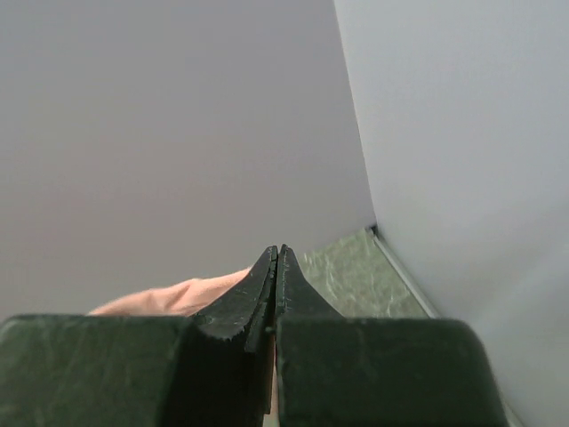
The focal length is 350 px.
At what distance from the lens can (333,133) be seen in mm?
713

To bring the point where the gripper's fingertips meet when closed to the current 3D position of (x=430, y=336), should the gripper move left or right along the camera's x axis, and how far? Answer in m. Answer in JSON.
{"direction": "right", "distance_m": 0.018}

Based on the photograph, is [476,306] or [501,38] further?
[476,306]

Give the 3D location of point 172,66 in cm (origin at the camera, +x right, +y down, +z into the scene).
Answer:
(-19.0, -23.1, 55.1)

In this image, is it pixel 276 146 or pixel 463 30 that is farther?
pixel 276 146

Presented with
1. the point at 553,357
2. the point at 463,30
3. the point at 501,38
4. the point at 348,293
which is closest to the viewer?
the point at 501,38

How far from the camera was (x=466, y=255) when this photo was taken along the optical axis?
19.85 inches

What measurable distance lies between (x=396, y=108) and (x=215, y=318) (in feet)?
1.67

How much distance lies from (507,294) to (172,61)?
585 mm

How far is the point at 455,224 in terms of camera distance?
1.627 ft

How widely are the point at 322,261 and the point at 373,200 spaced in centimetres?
19.3

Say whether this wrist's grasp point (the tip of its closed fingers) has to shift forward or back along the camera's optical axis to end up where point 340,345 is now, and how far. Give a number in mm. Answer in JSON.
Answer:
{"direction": "back", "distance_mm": 117}

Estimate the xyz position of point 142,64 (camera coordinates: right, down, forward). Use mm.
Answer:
(-231, -229, 539)

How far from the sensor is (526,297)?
1.328ft

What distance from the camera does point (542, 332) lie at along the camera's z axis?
1.317 ft

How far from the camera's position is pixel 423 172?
0.53 metres

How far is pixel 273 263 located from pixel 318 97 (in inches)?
23.04

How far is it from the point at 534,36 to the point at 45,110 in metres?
0.63

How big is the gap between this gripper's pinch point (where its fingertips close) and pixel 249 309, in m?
0.07

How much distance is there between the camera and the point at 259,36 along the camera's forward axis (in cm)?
56.4

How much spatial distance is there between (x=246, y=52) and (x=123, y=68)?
0.19 m

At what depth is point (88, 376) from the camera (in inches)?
1.19

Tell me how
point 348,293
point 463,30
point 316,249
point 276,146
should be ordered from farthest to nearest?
point 316,249 → point 348,293 → point 276,146 → point 463,30

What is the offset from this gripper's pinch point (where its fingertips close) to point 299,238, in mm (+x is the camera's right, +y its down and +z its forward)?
(24, 48, 710)

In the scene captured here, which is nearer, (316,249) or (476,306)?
(476,306)

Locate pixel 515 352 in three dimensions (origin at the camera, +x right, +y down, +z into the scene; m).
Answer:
(0.311, 0.196, 0.481)

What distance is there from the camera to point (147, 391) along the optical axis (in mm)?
30
